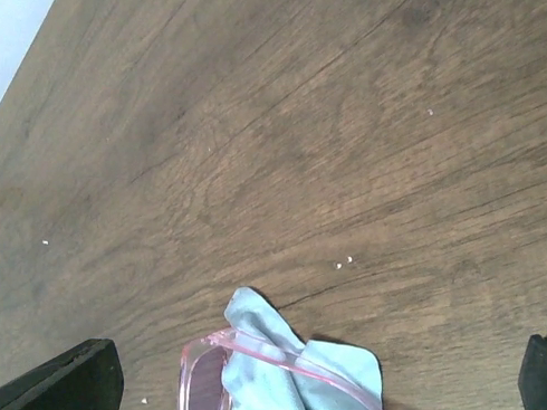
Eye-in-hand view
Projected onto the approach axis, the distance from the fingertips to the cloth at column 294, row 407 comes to 9.1 cm.
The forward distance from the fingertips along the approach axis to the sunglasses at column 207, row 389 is 11.7 cm.
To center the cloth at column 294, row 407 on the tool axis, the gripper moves 1.3 cm left and 12.2 cm down.
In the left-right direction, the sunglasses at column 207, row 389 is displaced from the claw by 6.7 cm left.
